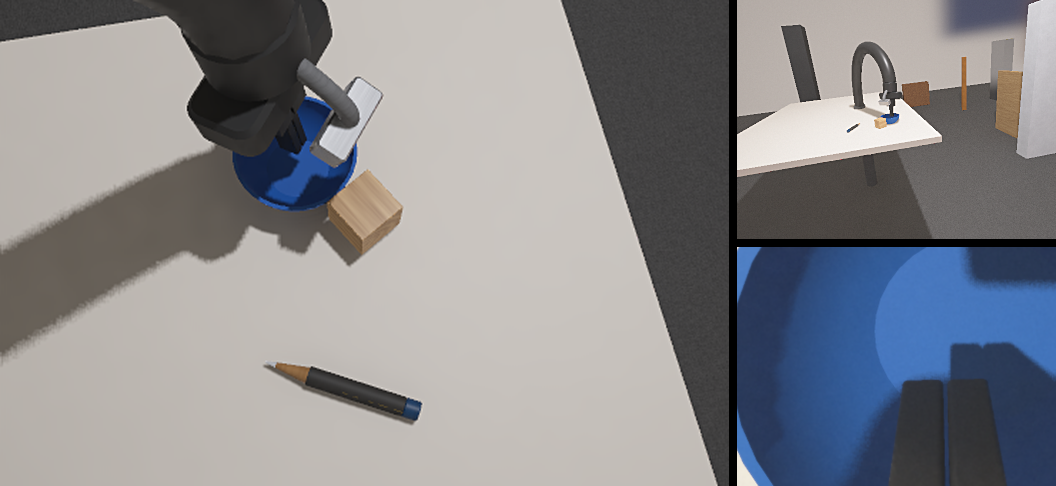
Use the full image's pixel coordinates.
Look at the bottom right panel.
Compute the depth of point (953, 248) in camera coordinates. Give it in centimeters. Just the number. 10.0
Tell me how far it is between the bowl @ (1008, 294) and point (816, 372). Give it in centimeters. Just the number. 5.2
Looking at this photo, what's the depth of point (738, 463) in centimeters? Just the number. 14.0
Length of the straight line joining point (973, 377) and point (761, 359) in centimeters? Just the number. 5.5
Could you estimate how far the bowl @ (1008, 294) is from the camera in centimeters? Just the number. 10.3
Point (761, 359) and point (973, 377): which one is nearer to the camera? point (761, 359)
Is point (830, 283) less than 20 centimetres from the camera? Yes
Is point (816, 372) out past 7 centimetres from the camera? Yes
